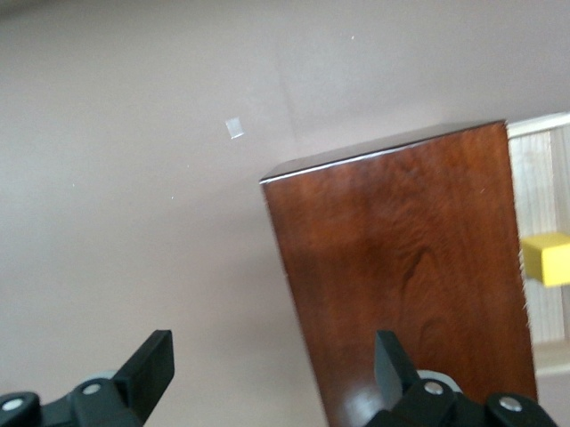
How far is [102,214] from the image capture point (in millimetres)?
624

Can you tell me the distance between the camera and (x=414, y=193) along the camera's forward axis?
36.1 cm

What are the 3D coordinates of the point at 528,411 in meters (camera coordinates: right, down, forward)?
(0.064, 0.052, 0.091)

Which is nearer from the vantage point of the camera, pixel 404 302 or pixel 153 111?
pixel 404 302

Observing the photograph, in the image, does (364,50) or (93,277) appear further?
(93,277)

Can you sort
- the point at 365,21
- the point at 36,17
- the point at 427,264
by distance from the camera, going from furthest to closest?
1. the point at 36,17
2. the point at 365,21
3. the point at 427,264

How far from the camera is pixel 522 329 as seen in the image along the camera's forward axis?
1.273 ft

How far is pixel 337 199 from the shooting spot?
1.211 feet

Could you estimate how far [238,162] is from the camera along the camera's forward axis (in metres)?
0.580

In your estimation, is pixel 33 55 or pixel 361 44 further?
pixel 33 55

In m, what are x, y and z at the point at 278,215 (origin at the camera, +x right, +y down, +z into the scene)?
(-0.010, -0.002, 0.379)

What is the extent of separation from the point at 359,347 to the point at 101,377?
345 mm

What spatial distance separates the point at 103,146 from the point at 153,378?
0.564 metres

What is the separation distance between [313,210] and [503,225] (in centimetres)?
20.0

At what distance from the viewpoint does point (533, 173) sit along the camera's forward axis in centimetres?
54.3

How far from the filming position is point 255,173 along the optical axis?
1.911 ft

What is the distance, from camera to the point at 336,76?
0.535m

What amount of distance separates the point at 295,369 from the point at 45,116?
64.3 centimetres

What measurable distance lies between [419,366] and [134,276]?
1.680 feet

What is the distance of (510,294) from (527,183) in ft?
0.849

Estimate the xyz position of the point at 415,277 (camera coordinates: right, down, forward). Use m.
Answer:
(0.142, 0.066, 0.382)

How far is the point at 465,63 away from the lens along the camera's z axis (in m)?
0.515

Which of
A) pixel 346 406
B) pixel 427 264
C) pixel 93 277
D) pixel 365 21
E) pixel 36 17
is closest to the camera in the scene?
pixel 427 264
